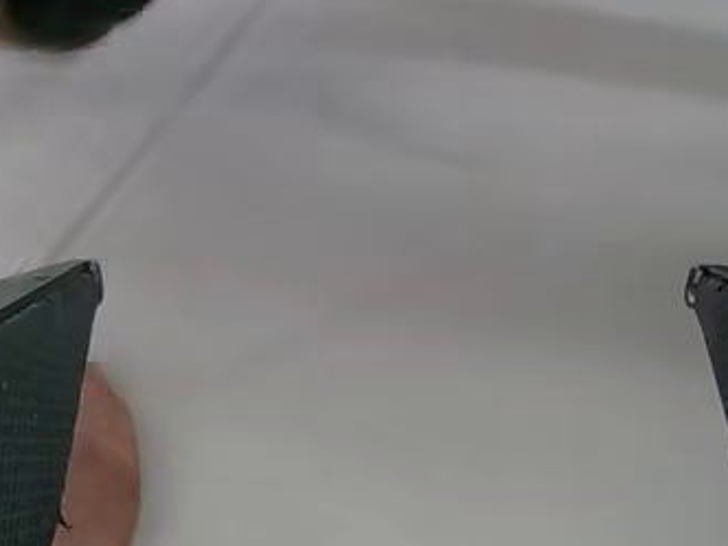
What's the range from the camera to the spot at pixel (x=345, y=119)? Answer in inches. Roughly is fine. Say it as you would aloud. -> seventeen inches
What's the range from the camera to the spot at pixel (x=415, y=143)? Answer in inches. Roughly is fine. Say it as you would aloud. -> sixteen inches
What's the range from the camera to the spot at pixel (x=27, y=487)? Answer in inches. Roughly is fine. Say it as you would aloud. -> three inches
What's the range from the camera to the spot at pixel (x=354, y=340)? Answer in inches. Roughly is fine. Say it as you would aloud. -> thirteen inches
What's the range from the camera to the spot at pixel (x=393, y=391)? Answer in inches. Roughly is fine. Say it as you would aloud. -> thirteen inches
